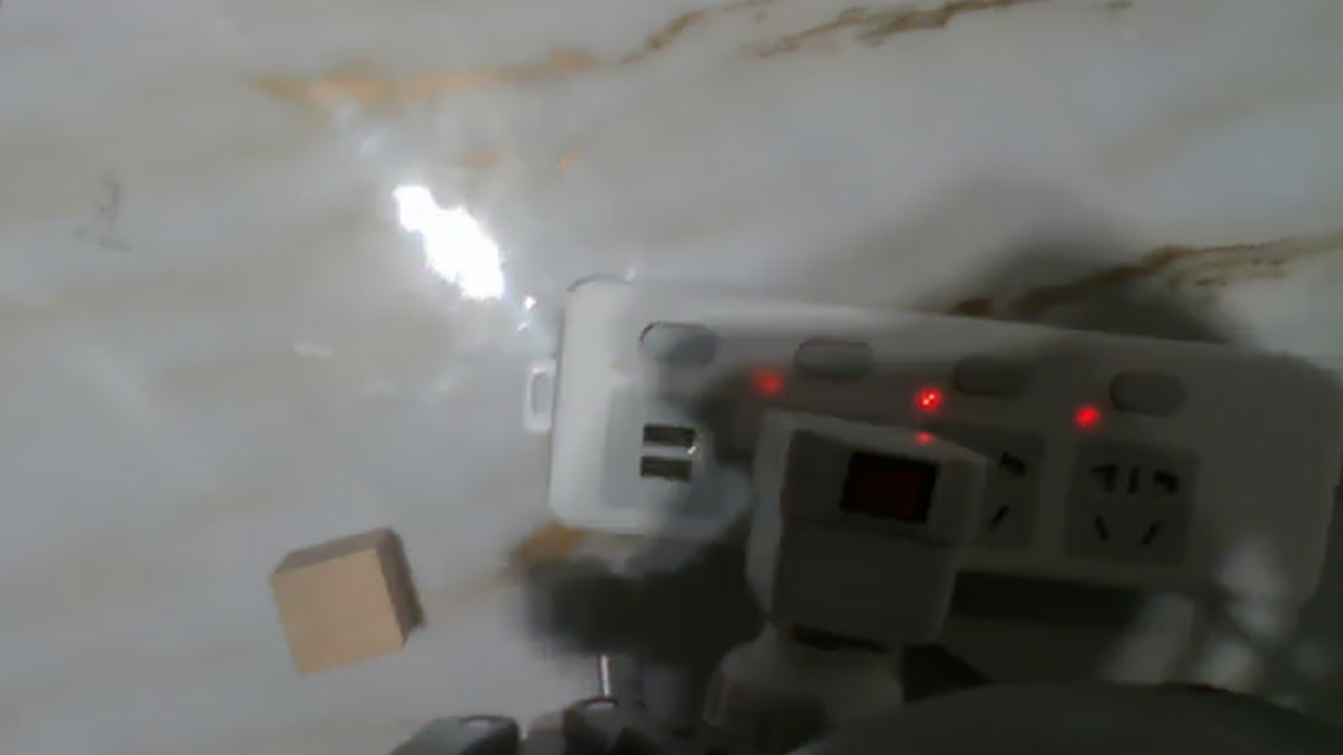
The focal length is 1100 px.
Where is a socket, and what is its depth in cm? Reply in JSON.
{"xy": [1135, 479], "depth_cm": 29.8}
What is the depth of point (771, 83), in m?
0.315
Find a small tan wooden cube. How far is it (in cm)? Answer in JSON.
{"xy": [341, 583], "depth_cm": 29.7}
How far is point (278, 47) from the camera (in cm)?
31.1
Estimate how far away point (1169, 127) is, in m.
0.319
